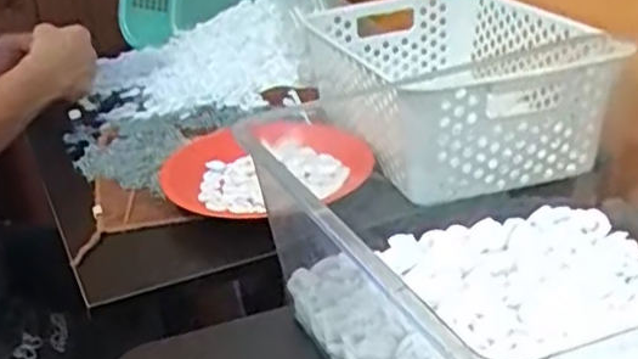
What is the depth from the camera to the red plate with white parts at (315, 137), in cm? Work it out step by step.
Edges: (160, 186), (373, 153)
Real size parallel to the image plane ≈ 21.2 cm
Size in pixels = √((373 − 160)² + (186 − 153)²) = 216 px
Focal length ≈ 750 px
Depth = focal length × real size / size in pixels = 750 × 21.2 / 216 = 73.6 cm
